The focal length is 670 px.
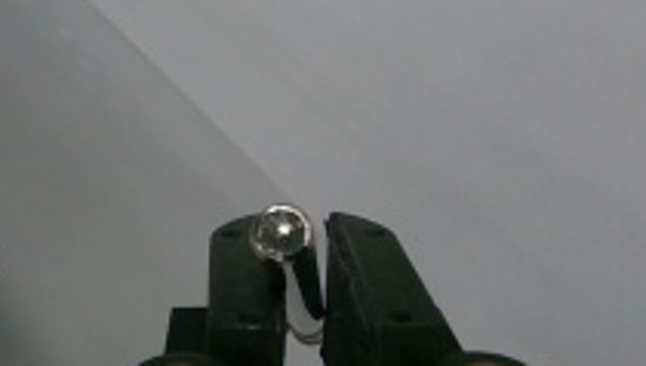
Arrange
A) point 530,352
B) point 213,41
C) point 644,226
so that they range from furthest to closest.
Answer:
point 213,41 → point 644,226 → point 530,352

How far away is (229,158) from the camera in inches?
9.65

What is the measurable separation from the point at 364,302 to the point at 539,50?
0.22 meters

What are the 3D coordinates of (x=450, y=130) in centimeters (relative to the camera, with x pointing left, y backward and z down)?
(-4.6, -25.7, -1.9)

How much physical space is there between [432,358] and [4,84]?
0.23 metres

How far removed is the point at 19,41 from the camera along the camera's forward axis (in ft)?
0.86

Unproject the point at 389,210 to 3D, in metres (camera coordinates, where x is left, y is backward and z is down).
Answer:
(-0.022, -0.240, 0.010)

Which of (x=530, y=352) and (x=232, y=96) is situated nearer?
(x=530, y=352)

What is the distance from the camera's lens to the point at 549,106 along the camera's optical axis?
0.27 meters

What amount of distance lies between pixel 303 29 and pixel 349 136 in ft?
0.17

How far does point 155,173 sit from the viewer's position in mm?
240

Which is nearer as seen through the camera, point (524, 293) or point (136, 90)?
point (524, 293)

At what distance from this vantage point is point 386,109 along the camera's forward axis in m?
0.26

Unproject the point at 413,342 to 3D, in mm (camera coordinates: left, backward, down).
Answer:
(-10, -76, 18)

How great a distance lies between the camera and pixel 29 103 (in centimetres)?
24.9

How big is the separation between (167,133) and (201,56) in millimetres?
37

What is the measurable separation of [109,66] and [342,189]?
0.344 ft

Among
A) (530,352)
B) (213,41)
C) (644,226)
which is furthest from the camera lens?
(213,41)

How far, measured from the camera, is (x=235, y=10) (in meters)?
0.28

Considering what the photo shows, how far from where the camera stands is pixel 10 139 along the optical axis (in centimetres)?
24.2

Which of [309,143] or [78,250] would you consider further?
[309,143]

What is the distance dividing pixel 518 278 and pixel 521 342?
2.2 cm

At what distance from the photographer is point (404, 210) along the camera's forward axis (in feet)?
0.79
